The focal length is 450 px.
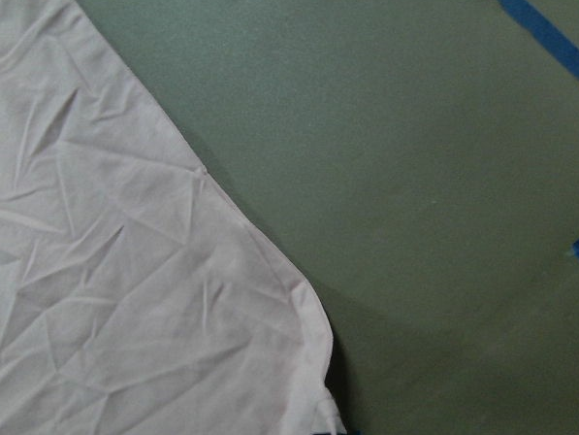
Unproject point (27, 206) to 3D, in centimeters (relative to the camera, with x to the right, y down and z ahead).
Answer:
(-13.1, -0.6, 22.6)

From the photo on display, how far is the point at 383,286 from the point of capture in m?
0.20

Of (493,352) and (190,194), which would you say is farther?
(190,194)

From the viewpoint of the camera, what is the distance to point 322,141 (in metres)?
0.21

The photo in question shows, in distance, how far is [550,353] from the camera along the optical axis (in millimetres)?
183

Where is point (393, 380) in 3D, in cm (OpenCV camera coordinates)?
(4.4, 6.9, 19.1)

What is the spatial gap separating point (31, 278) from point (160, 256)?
0.219ft

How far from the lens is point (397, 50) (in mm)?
207

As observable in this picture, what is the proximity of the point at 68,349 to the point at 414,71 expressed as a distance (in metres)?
0.21

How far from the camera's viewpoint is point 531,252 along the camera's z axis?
0.618 ft

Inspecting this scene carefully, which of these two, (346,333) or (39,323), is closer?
(346,333)

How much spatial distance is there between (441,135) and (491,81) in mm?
33

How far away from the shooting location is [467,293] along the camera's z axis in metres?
0.19

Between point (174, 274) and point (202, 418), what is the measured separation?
66 mm

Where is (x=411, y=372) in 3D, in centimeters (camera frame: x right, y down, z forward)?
(5.2, 6.6, 19.0)

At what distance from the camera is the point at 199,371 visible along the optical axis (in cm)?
20.4

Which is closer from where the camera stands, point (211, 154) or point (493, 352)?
point (493, 352)

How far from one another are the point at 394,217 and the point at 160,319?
0.383 ft

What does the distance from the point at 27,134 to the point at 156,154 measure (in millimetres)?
71

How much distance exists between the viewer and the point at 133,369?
208 mm

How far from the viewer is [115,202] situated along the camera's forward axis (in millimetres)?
219
